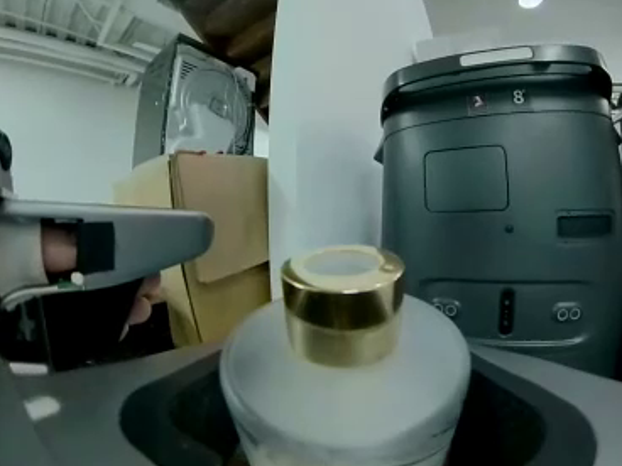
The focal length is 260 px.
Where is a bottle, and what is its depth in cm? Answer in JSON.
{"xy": [347, 428], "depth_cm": 5.7}
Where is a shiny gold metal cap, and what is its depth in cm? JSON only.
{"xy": [343, 301], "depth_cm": 6.6}
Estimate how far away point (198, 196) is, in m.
0.456
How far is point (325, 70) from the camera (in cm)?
64.4
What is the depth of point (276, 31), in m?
0.593
